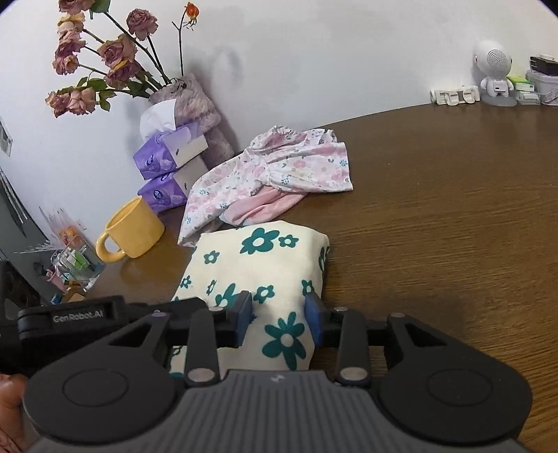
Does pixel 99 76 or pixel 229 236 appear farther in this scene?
pixel 99 76

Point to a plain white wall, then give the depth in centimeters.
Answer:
(331, 52), 43.5 centimeters

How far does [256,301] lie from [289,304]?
0.076ft

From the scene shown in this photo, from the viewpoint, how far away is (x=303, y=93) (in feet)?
1.70

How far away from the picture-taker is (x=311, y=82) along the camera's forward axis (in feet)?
1.63

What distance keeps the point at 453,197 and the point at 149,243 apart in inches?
18.27

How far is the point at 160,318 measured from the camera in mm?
83

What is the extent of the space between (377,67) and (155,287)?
22.49 inches

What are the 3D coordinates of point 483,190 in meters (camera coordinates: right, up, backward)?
(0.215, 0.048, -0.208)

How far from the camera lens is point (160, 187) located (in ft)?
1.60

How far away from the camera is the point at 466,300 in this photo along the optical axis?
0.15 m

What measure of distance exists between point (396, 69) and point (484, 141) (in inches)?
10.35

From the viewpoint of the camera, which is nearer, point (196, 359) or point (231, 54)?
point (196, 359)

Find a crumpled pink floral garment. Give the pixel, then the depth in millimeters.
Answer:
(272, 174), 327 millimeters

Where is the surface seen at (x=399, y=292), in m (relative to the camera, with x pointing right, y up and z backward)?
(0.092, -0.043, -0.180)

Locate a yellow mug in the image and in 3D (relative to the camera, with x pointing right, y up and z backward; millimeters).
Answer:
[134,228], at (-252, 13, -407)

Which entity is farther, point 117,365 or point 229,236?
point 229,236

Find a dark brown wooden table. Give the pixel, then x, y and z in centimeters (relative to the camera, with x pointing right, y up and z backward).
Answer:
(436, 216), at (15.1, 1.9, -21.6)

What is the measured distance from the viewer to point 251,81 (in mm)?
529

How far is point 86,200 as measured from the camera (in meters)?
1.10

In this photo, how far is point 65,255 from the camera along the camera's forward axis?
124.9cm

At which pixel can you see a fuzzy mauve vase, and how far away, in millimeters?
(202,115), 523 millimeters
